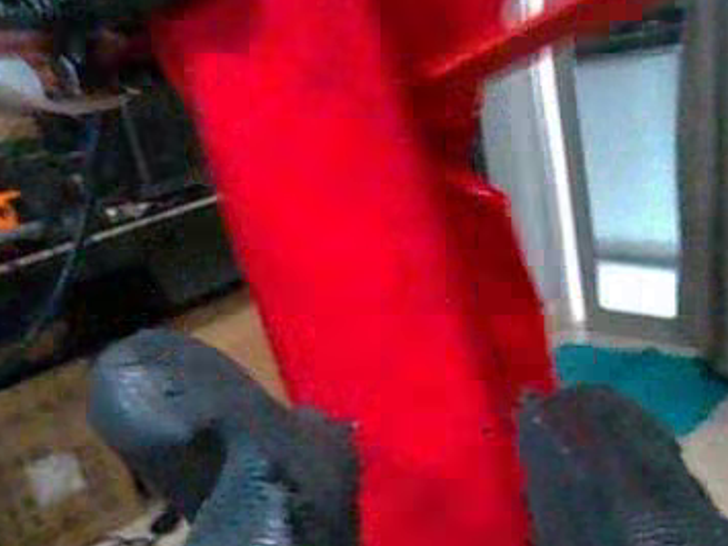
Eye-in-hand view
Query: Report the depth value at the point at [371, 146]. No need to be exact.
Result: Close to 7 inches.
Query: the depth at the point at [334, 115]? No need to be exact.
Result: Estimated at 7 inches.
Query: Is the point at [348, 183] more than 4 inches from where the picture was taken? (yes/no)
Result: yes
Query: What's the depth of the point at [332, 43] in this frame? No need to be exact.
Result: Roughly 7 inches.
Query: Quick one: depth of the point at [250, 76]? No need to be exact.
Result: Roughly 8 inches from the viewpoint.
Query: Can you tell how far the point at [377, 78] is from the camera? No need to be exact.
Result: I'd say 7 inches.
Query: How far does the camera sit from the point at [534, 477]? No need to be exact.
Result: The camera is 3 inches from the point at [534, 477].
